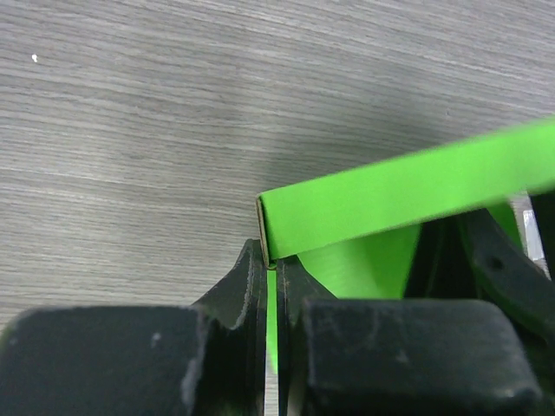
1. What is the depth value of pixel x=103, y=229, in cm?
18
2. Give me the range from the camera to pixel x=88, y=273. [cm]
18
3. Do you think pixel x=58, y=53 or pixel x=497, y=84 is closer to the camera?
pixel x=58, y=53
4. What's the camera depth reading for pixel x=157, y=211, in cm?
18
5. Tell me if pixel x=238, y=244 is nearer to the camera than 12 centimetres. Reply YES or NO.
NO
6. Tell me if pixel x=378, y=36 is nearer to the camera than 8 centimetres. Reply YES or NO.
NO
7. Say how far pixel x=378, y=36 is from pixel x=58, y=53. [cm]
16
